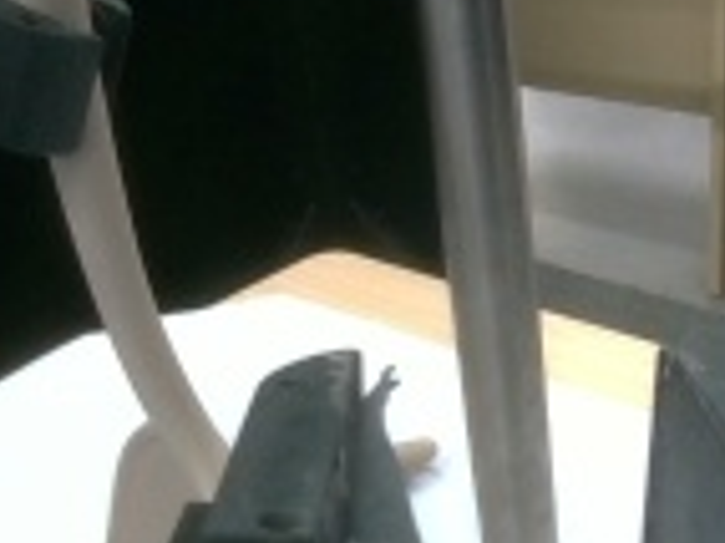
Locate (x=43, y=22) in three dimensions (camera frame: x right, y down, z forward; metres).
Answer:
(-0.054, -0.042, 0.195)

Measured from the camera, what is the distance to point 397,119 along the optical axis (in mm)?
1489

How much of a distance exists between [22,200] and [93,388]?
22.03 inches

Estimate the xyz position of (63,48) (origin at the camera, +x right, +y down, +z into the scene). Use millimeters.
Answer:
(-50, -37, 191)

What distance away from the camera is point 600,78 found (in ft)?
6.265

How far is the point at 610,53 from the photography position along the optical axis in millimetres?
1874

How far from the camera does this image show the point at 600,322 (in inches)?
75.11

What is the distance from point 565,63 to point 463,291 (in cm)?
177.9

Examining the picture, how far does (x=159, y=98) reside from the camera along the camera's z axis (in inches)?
52.52

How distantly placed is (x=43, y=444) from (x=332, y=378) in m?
0.521

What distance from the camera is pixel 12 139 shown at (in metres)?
0.197

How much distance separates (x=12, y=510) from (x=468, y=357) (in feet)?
1.146

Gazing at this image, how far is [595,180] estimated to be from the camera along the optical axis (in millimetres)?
2436

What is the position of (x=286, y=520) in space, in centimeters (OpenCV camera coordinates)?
(-0.4, 1.4, 6.3)

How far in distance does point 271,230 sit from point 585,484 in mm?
1055

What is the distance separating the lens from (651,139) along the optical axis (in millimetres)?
2588

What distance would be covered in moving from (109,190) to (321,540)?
15.4 cm

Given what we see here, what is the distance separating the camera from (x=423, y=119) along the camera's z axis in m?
1.514
